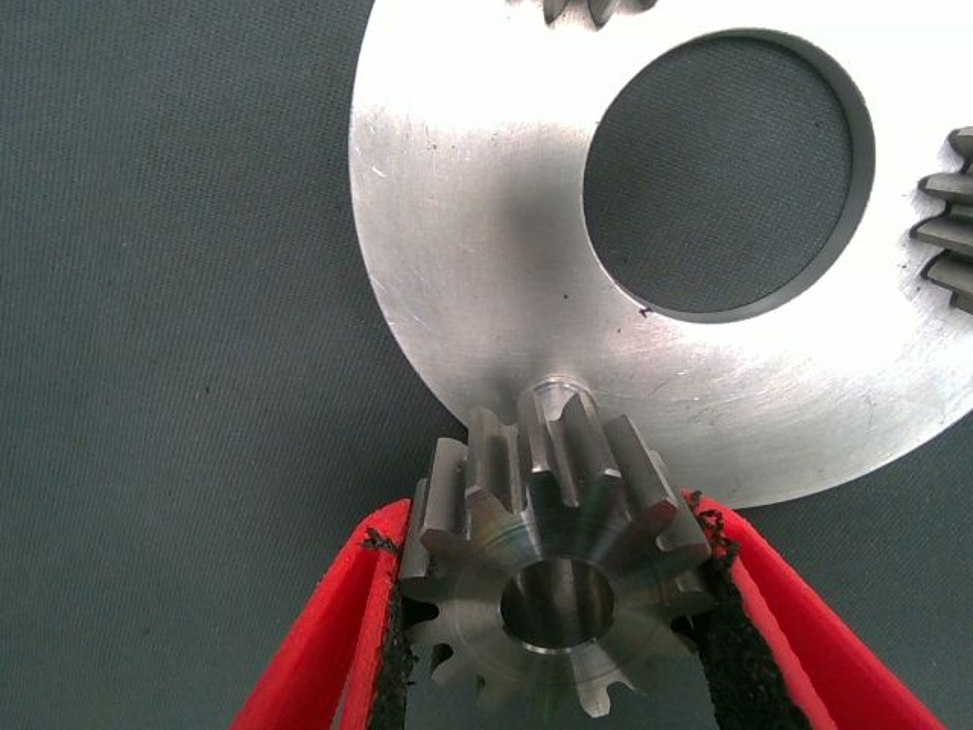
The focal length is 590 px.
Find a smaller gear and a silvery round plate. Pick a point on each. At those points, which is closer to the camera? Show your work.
Smaller gear: at (555, 586), depth ≈ 8.2 cm
Silvery round plate: at (502, 276), depth ≈ 11.3 cm
Depths: 8.2 < 11.3
Closer: smaller gear
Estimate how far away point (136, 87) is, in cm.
11.2
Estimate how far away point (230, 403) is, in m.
0.13
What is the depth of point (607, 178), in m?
0.11
